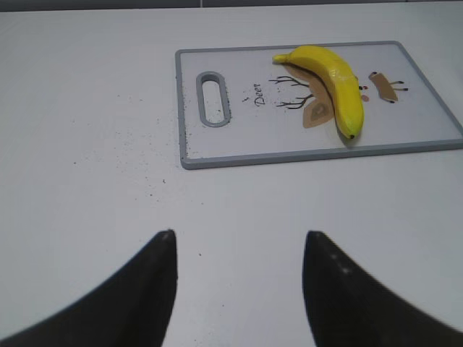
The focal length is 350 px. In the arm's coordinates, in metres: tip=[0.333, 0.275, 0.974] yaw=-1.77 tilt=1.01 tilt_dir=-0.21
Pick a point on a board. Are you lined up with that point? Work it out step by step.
Board: at (246, 138)
Where the gripper would land if lowered vertically: below the picture
Gap right in the picture ≈ 0.017 m
Gap up in the picture ≈ 0.247 m
Picture right, in the arm's axes = (cos(yaw), sin(yaw)) = (cos(-1.77), sin(-1.77)) = (-0.198, -0.980)
Picture up, in the arm's axes = (-sin(yaw), cos(yaw)) = (0.980, -0.198)
Move = gap right × picture right + gap up × picture up = 0.017 × (-0.198, -0.980) + 0.247 × (0.980, -0.198) = (0.239, -0.066) m
New position = tip + move = (0.333, 0.275) + (0.239, -0.066) = (0.572, 0.209) m
Length of the move = √(0.239² + (-0.066)²) = 0.248 m
Lined up (within 0.02 m)? 0.248 ≥ 0.02, so no
